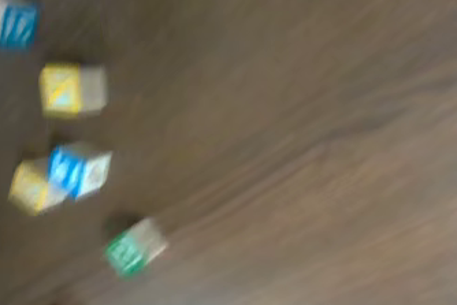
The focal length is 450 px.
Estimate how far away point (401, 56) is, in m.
0.27
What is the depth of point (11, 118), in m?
0.38
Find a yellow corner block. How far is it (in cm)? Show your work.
Pixel: (60, 75)
Edges: (60, 64), (60, 112)
Apparent size = 112 - 64 = 48 px
Physical size ~ 3.4 cm
Distance = focal length * physical size / apparent size = 450 * 3.4 / 48 = 31.9 cm
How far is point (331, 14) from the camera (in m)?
0.28
